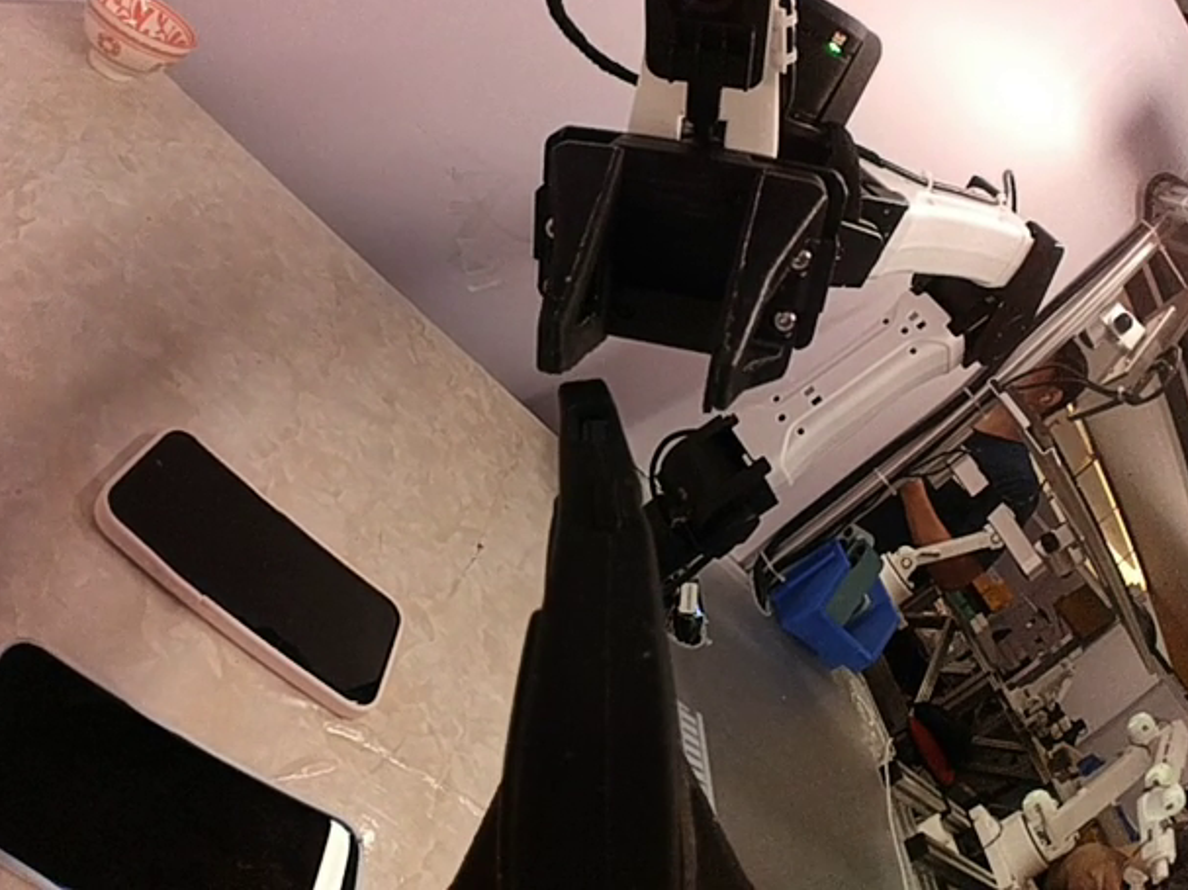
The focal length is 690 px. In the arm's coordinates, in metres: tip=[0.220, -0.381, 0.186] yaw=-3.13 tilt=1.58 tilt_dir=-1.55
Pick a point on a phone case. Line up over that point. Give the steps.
Phone case: at (124, 538)
Where the gripper would land: below the picture
Gap right in the picture ≈ -0.096 m
Gap up in the picture ≈ 0.127 m
Picture right, in the arm's axes = (cos(yaw), sin(yaw)) = (cos(-3.13), sin(-3.13)) = (-1.000, -0.012)
Picture up, in the arm's axes = (-sin(yaw), cos(yaw)) = (0.012, -1.000)
Move = gap right × picture right + gap up × picture up = -0.096 × (-1.000, -0.012) + 0.127 × (0.012, -1.000) = (0.098, -0.126) m
New position = tip + move = (0.220, -0.381) + (0.098, -0.126) = (0.318, -0.507) m
Distance to move = √(0.098² + (-0.126)²) = 0.160 m
Lined up to begin with (within 0.02 m)? 0.160 ≥ 0.02, so no
